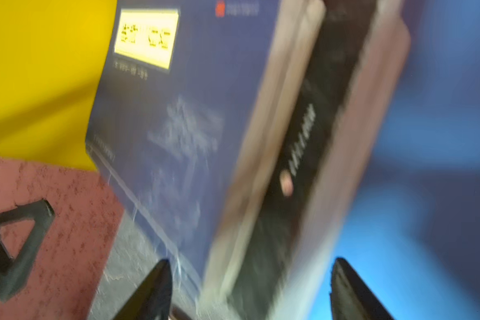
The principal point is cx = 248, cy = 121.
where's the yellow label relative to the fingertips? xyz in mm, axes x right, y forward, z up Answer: -64, 90, 108
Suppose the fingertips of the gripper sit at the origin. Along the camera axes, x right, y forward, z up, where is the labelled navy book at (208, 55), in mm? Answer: -17, 39, 79
